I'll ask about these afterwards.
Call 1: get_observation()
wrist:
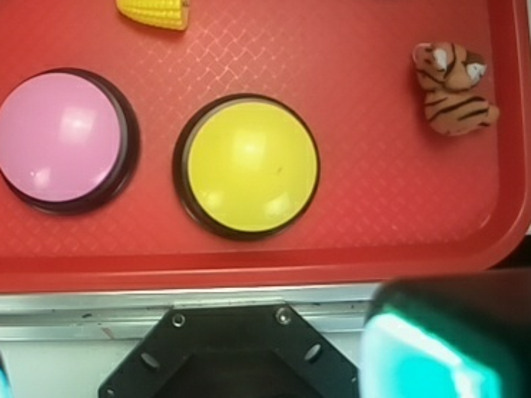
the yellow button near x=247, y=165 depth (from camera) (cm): 25.4
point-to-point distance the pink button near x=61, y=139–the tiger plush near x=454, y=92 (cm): 21.8
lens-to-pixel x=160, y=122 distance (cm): 27.9
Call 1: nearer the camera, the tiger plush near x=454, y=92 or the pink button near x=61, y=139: pink button
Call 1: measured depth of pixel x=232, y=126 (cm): 25.4
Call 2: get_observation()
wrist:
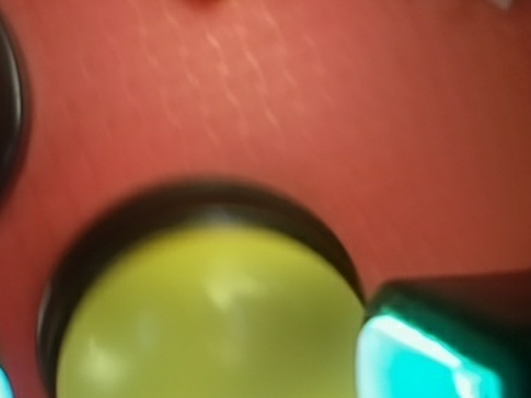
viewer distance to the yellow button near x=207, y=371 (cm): 9.6
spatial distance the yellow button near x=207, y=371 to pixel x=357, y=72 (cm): 8.6
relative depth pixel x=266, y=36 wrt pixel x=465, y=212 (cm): -2.2
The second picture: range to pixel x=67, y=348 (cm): 9.1
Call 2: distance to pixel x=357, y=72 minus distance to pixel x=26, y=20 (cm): 2.5
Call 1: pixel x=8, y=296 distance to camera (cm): 26.1
